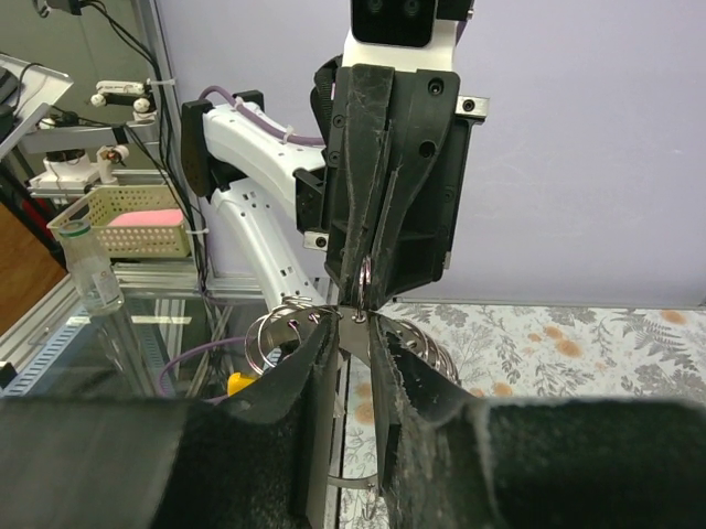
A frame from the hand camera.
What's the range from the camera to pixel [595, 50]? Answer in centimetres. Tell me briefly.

Measured from the camera, pixel [595, 50] is 62.6 centimetres away.

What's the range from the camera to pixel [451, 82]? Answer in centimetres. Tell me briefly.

Measured from the camera, pixel [451, 82] is 19.7 centimetres away.

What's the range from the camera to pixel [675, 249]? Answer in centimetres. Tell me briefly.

Measured from the camera, pixel [675, 249] is 80.1 centimetres away.

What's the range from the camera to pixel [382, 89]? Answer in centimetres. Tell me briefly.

Measured from the camera, pixel [382, 89] is 19.9 centimetres away.

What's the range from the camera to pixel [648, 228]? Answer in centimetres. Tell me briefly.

Measured from the camera, pixel [648, 228] is 77.9 centimetres away.

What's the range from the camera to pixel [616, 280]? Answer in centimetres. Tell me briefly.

Measured from the camera, pixel [616, 280] is 84.4 centimetres away.

